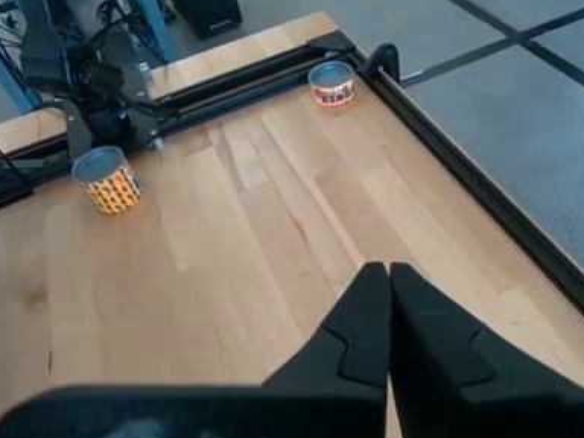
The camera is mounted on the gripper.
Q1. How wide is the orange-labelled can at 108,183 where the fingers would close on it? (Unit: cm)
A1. 6.1 centimeters.

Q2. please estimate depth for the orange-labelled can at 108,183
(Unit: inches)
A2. 23.4 inches.

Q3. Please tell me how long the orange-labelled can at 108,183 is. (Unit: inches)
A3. 3.4 inches.

